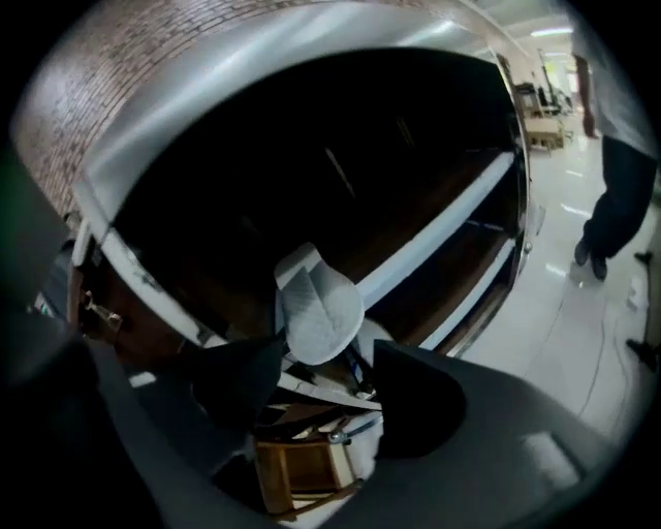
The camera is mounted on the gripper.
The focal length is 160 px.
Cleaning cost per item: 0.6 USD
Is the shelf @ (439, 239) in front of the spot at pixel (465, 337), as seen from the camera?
yes

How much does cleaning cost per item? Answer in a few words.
0.6 USD per item

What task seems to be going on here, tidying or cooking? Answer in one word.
Tidying

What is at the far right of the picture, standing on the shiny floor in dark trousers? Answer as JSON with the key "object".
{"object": "person"}

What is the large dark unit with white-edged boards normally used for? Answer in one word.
Storage

